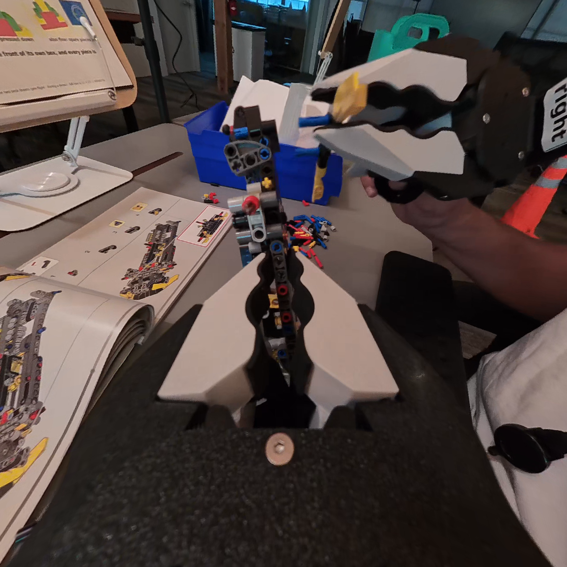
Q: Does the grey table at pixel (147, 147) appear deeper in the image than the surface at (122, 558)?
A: yes
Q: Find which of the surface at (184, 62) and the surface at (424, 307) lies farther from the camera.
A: the surface at (184, 62)
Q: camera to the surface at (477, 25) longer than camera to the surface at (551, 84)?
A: yes
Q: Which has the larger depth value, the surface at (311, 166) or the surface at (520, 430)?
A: The surface at (311, 166) is the more distant one.
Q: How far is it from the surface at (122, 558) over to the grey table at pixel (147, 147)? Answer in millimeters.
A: The distance is about 713 mm.
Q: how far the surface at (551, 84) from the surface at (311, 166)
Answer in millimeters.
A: Around 1006 mm, point to point.
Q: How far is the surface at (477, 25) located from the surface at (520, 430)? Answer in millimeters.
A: roughly 6759 mm
